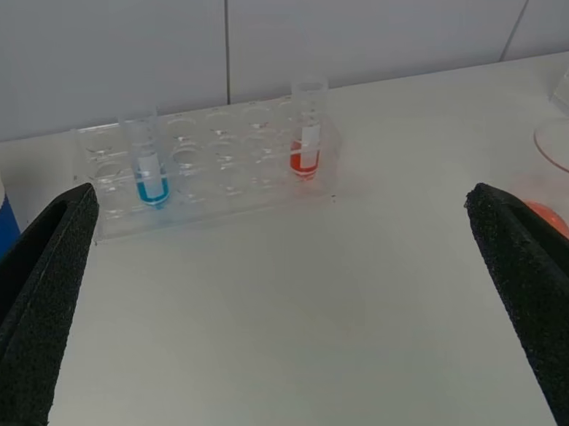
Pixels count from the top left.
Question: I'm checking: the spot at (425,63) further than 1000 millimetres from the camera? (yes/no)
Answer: No

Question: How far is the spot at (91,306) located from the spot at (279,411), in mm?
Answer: 181 millimetres

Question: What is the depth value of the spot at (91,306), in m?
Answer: 0.391 metres

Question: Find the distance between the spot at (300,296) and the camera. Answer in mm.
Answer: 411 millimetres

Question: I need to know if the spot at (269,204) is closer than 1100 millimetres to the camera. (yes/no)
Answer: Yes

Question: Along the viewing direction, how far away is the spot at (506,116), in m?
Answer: 0.602 metres

